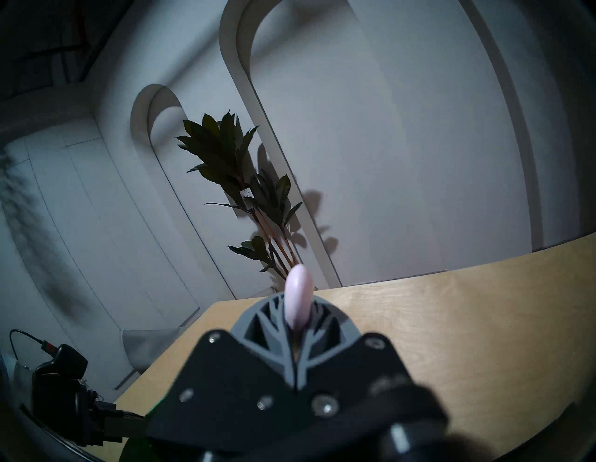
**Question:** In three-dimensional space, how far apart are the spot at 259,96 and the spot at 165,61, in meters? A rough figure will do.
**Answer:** Approximately 0.8 m

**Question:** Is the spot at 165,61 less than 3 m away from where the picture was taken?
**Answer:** Yep

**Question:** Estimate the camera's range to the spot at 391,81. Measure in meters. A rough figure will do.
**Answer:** Approximately 1.0 m

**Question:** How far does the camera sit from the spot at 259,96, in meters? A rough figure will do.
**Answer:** Approximately 1.5 m

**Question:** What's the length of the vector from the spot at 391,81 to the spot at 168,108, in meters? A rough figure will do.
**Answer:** Approximately 1.8 m

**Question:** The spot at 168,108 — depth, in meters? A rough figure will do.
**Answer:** Approximately 1.8 m

